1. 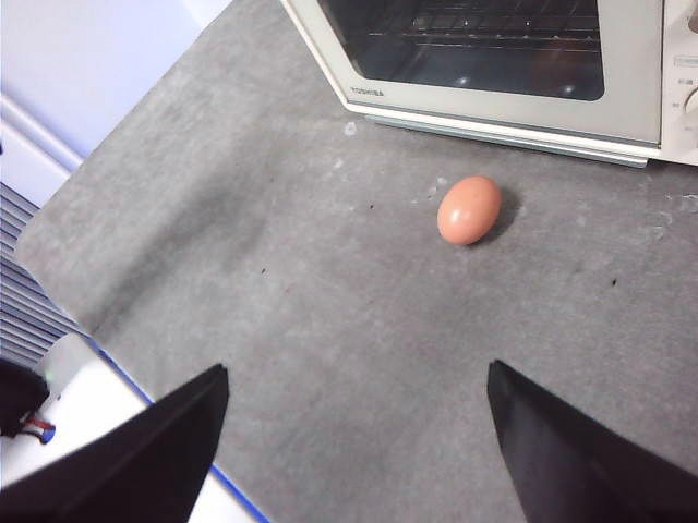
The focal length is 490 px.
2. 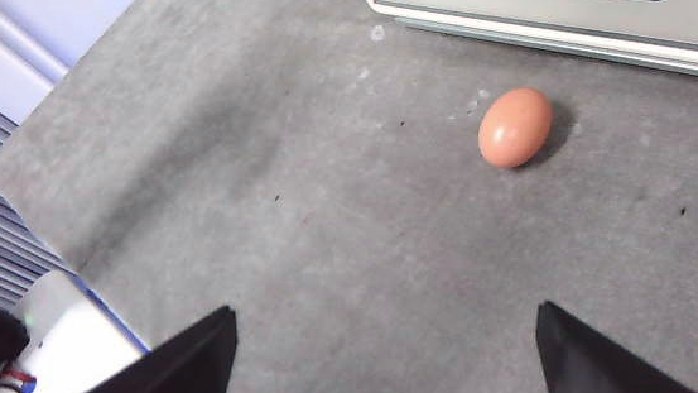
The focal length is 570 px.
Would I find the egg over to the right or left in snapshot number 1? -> Right
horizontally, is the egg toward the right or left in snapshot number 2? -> Right
